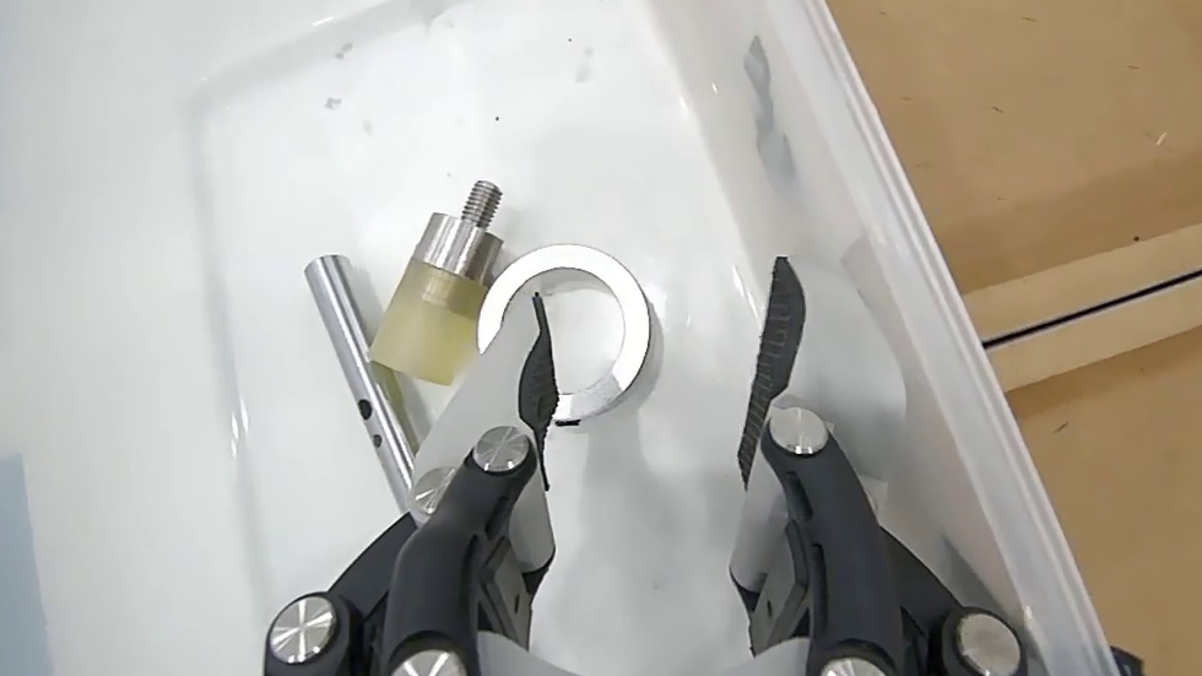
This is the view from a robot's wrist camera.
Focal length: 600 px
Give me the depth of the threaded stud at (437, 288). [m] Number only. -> 0.167
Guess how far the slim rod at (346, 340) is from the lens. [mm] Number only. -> 183
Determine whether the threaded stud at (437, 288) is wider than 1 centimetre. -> Yes
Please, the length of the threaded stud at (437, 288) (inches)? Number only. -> 2.4
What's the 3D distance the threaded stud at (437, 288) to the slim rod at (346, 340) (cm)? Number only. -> 4.0
